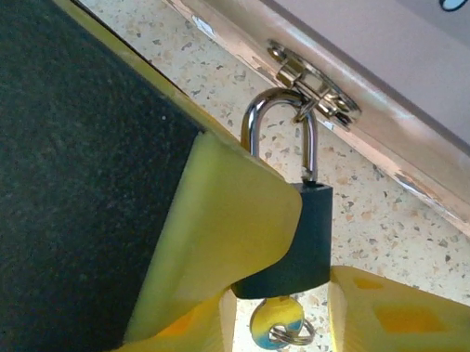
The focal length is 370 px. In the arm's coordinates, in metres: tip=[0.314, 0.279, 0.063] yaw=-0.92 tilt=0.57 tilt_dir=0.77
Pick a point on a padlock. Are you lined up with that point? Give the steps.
Padlock: pixel (298, 238)
Going straight down, the gripper lands at: (281, 283)
Offset right in the picture ≈ 0.004 m
Offset up in the picture ≈ 0.012 m
Picture right, in the arm's axes = (cos(yaw), sin(yaw)) = (cos(-0.92), sin(-0.92)) = (0.606, -0.796)
Picture up, in the arm's axes = (-sin(yaw), cos(yaw)) = (0.796, 0.606)
Move = offset right × picture right + offset up × picture up = 0.004 × (0.606, -0.796) + 0.012 × (0.796, 0.606) = (0.012, 0.004) m
Goal = tip + move = (0.314, 0.279) + (0.012, 0.004) = (0.326, 0.283) m
Length of the move = √(0.012² + 0.004²) = 0.013 m
Lined up (within 0.02 m)? 0.013 < 0.02, so yes
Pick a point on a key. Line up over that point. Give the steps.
Key: pixel (277, 323)
Going straight down, the gripper lands at: (281, 283)
Offset right in the picture ≈ -0.001 m
Offset up in the picture ≈ -0.010 m
Picture right, in the arm's axes = (cos(yaw), sin(yaw)) = (cos(-0.92), sin(-0.92)) = (0.606, -0.796)
Picture up, in the arm's axes = (-sin(yaw), cos(yaw)) = (0.796, 0.606)
Move = offset right × picture right + offset up × picture up = -0.001 × (0.606, -0.796) + (-0.010) × (0.796, 0.606) = (-0.009, -0.005) m
Goal = tip + move = (0.314, 0.279) + (-0.009, -0.005) = (0.305, 0.274) m
Length of the move = √((-0.009)² + (-0.005)²) = 0.010 m
Lined up before the move (within 0.02 m)? 0.010 < 0.02, so yes
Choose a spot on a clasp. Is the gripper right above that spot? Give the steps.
Clasp: pixel (307, 94)
Going straight down, the gripper lands at: (281, 283)
Offset right in the picture ≈ 0.007 m
Offset up in the picture ≈ 0.047 m
Picture right, in the arm's axes = (cos(yaw), sin(yaw)) = (cos(-0.92), sin(-0.92)) = (0.606, -0.796)
Picture up, in the arm's axes = (-sin(yaw), cos(yaw)) = (0.796, 0.606)
Move = offset right × picture right + offset up × picture up = 0.007 × (0.606, -0.796) + 0.047 × (0.796, 0.606) = (0.042, 0.023) m
Goal = tip + move = (0.314, 0.279) + (0.042, 0.023) = (0.356, 0.302) m
Length of the move = √(0.042² + 0.023²) = 0.048 m
Lined up (within 0.02 m)? 0.048 ≥ 0.02, so no
